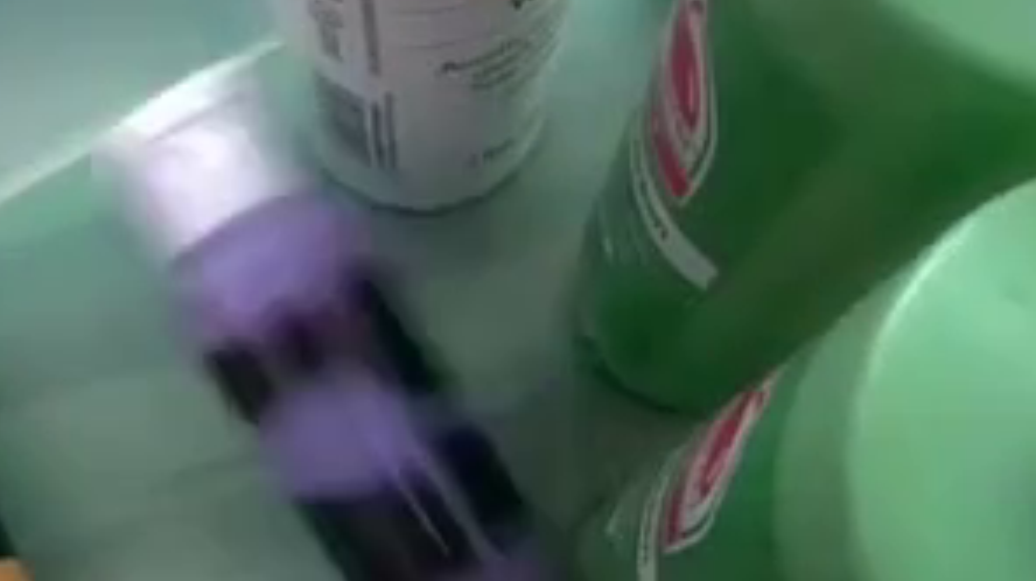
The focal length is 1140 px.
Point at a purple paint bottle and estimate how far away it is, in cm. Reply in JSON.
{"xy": [327, 376], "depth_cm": 17.6}
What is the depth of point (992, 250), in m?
0.08
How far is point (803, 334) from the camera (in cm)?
15.2
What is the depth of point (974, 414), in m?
0.07
